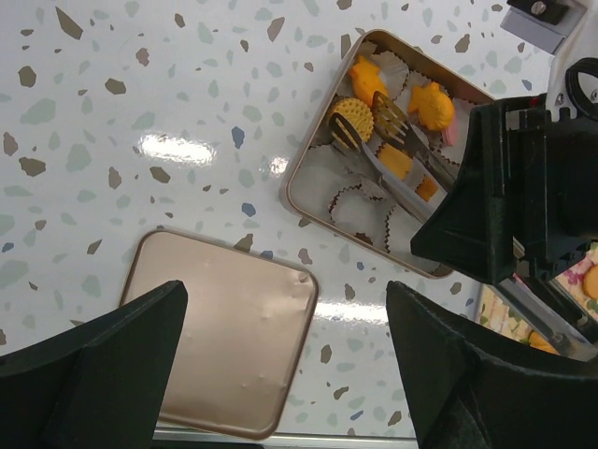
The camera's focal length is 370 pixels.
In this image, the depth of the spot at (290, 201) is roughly 35.9 cm.
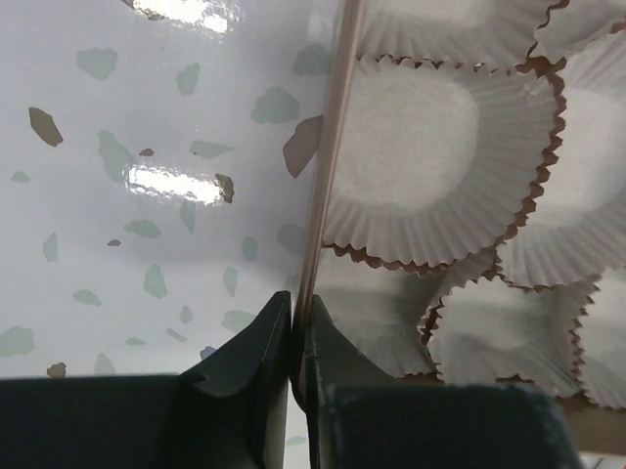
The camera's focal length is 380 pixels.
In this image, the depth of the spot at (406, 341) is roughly 16.4 cm.
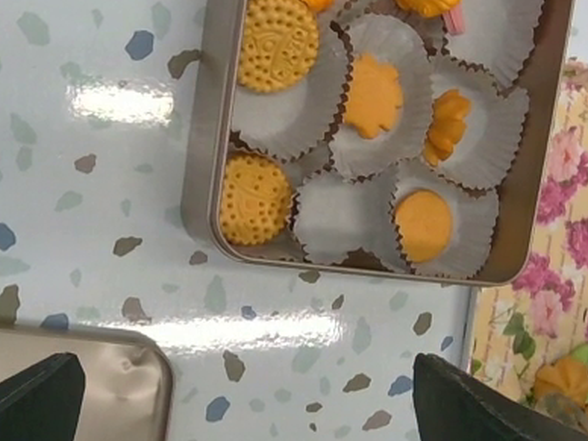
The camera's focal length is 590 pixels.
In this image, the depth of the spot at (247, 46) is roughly 29.5 cm.
